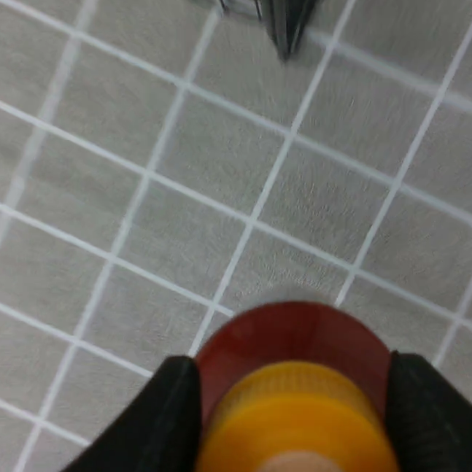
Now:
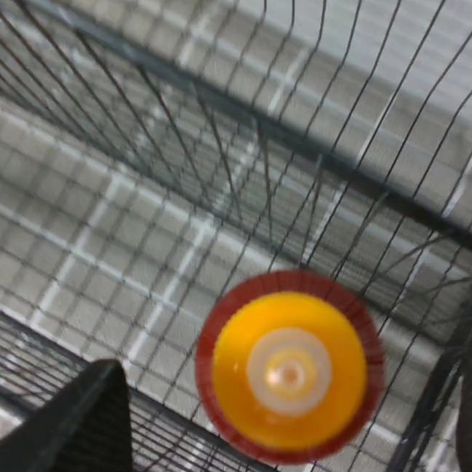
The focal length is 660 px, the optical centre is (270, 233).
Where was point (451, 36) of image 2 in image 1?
out of view
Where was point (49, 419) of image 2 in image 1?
on the gripper
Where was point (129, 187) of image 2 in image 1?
out of view
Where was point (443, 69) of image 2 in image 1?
out of view
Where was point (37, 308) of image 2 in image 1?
out of view
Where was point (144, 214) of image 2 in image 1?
out of view
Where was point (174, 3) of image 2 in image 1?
out of view
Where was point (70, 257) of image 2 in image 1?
out of view
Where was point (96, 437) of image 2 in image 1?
on the gripper
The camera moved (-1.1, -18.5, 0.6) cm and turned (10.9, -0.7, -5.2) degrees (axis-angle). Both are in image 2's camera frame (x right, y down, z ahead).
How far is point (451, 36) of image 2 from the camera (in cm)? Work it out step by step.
In image 1: out of view, so can't triangulate
Depth: about 24.6 cm
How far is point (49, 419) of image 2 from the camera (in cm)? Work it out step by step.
In image 1: it moves with the camera, so can't triangulate
Depth: about 9.3 cm
